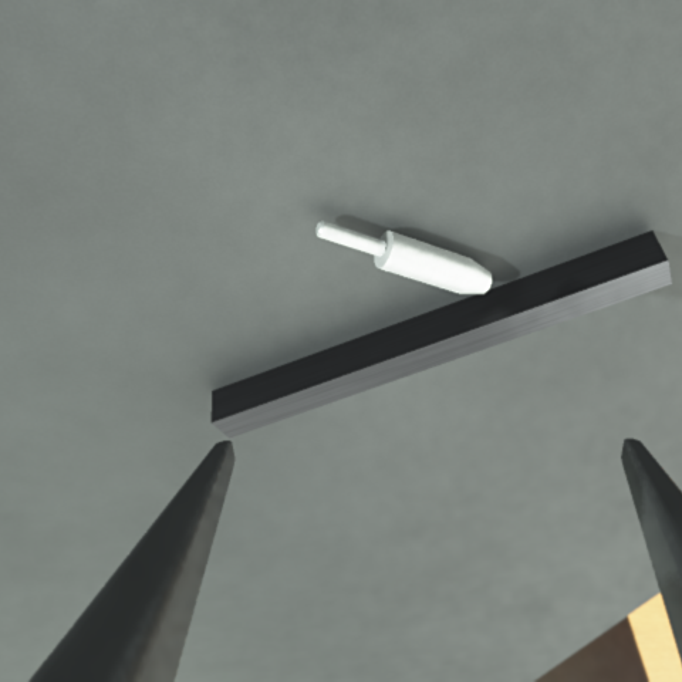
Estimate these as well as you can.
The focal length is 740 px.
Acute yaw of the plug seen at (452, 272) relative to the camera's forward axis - 60 degrees
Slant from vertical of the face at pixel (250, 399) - 1 degree
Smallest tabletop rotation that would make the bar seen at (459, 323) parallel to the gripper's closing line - 20 degrees
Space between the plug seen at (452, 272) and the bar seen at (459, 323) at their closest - 0.7 cm
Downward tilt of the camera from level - 40 degrees
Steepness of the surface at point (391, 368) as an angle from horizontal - 0 degrees
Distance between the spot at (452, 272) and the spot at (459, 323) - 2.2 cm
